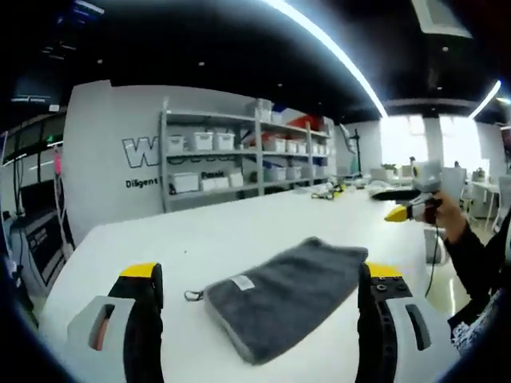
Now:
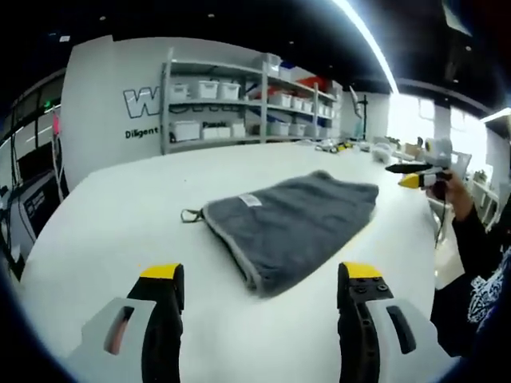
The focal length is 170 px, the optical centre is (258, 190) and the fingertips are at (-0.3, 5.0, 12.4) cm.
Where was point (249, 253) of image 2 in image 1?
[242, 336]
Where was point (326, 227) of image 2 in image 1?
[311, 304]
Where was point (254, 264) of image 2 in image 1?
[246, 345]
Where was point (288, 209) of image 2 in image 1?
[278, 289]
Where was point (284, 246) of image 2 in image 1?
[271, 328]
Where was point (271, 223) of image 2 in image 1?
[262, 306]
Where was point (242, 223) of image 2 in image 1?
[236, 308]
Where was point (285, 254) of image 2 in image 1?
[271, 338]
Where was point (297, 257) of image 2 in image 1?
[282, 337]
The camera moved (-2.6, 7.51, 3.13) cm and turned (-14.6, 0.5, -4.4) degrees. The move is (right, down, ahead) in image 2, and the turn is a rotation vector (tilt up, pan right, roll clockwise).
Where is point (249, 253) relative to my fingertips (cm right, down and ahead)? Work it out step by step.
Match in image 1: (242, 336)
Lens distortion: too large to triangulate
Depth: about 16.8 cm
Right of the camera: about -0.9 cm
Down from the camera: about 6.5 cm
Offset = (right, down, depth) - fingertips = (-0.9, 6.5, 16.8) - (-0.3, 5.0, 12.4) = (-0.6, 1.5, 4.4) cm
Would closing now pinch that exact spot? no
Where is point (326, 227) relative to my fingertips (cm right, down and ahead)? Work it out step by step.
Match in image 1: (311, 304)
Lens distortion: too large to triangulate
Depth: about 22.2 cm
Right of the camera: about 9.6 cm
Down from the camera: about 5.2 cm
Offset = (right, down, depth) - fingertips = (9.6, 5.2, 22.2) - (-0.3, 5.0, 12.4) = (9.9, 0.2, 9.8) cm
Would closing now pinch that exact spot? no
